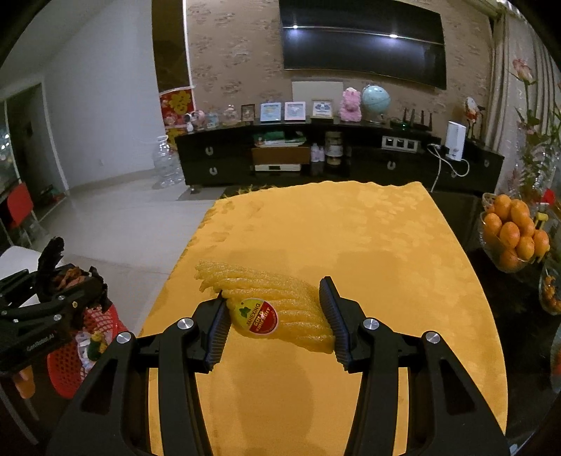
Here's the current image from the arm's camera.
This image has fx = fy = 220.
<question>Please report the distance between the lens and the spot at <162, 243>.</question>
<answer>103.2 centimetres</answer>
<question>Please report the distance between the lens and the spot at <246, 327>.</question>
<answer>8.9 centimetres</answer>
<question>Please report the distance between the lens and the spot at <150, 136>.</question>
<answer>165.7 centimetres</answer>
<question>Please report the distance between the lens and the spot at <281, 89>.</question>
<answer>135.1 centimetres</answer>
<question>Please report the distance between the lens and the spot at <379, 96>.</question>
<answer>100.4 centimetres</answer>
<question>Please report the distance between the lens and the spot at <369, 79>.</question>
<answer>119.1 centimetres</answer>
